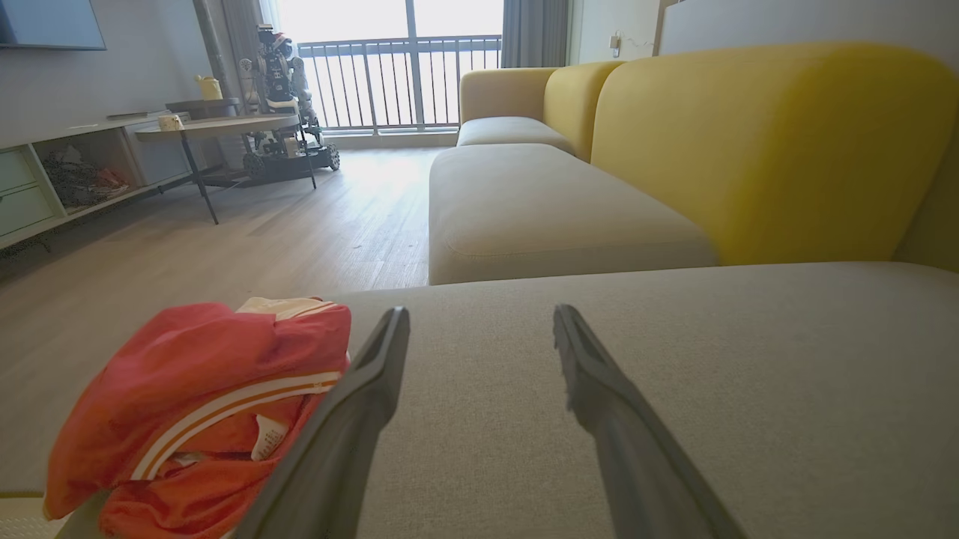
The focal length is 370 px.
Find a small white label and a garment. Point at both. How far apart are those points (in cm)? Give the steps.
Small white label: at (274, 431), depth ≈ 24.8 cm
Garment: at (207, 390), depth ≈ 23.9 cm
Difference in the image plane ≈ 5.1 cm
Depth difference = 24.8 - 23.9 = 0.9 cm
Total distance = √(difference in the image plane² + depth difference²) = √(5.1² + 0.9²) = 5.2 cm
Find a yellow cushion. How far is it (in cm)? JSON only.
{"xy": [784, 137], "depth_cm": 60.0}
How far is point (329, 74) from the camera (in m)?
3.104
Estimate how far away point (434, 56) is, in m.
3.047
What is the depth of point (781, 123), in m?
0.598
